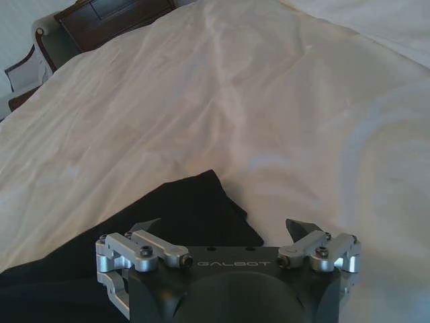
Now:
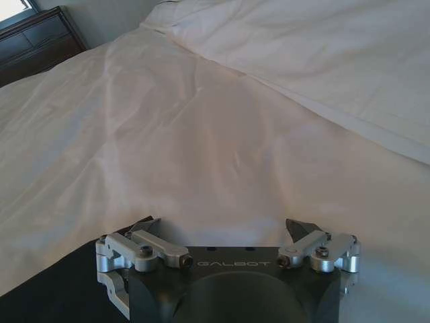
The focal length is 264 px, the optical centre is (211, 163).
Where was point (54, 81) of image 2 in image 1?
[159, 34]
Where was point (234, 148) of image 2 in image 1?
[346, 98]
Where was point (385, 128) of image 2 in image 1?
out of view
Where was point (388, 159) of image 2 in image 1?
out of view
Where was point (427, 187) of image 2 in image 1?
out of view
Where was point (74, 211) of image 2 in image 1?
[205, 137]
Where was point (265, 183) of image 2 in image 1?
[376, 126]
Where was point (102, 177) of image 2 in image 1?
[224, 114]
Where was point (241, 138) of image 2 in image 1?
[354, 91]
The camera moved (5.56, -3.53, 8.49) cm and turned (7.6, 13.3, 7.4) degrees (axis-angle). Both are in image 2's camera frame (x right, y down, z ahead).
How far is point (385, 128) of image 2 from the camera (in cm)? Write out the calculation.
In image 1: out of view, so can't triangulate
Depth by eye ≈ 18.8 cm
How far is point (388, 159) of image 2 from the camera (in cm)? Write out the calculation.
In image 1: out of view, so can't triangulate
Depth by eye ≈ 19.9 cm
